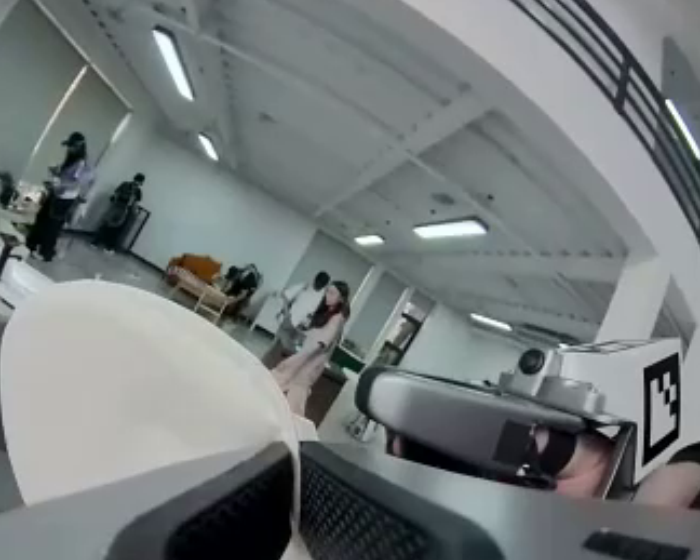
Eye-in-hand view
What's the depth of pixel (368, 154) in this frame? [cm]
approx. 332.5 cm
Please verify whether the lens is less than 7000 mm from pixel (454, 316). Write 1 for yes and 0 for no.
1
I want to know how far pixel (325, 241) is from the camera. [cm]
approx. 484.1 cm
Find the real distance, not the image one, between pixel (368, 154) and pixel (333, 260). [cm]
approx. 191.1 cm
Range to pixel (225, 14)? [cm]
approx. 198.9 cm
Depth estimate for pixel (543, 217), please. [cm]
approx. 267.7 cm
